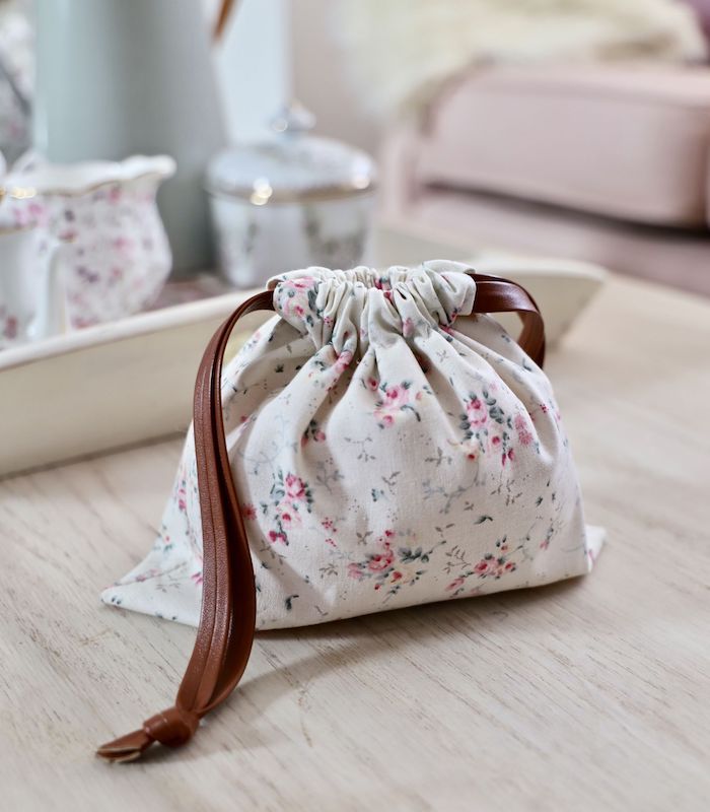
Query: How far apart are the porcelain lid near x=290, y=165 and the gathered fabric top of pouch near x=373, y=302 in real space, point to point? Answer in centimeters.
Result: 32.6
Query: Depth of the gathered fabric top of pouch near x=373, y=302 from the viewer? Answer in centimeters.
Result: 66.8
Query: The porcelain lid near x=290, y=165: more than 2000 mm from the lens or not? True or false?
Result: false
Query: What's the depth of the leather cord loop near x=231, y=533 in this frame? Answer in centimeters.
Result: 65.7
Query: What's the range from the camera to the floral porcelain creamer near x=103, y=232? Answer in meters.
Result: 0.897
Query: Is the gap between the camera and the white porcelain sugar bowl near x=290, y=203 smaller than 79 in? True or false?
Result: true
